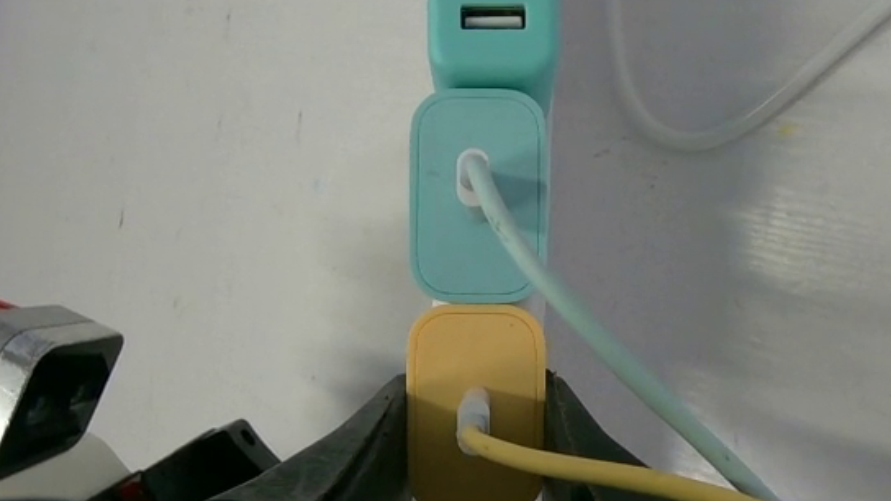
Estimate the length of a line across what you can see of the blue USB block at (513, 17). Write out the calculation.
Physical span ~ 2.6 cm
Opposite edges: (429, 17), (559, 17)
Apparent span = 559 - 429 = 130 px
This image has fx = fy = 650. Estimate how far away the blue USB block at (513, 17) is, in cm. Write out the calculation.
Depth = focal length * physical span / apparent span = 650 * 2.6 / 130 = 13.0 cm
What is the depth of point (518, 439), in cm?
12.8
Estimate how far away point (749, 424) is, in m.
0.203
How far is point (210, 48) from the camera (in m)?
0.351
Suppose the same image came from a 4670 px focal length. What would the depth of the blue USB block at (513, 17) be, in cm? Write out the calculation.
Depth = focal length * physical span / apparent span = 4670 * 2.6 / 130 = 93.4 cm
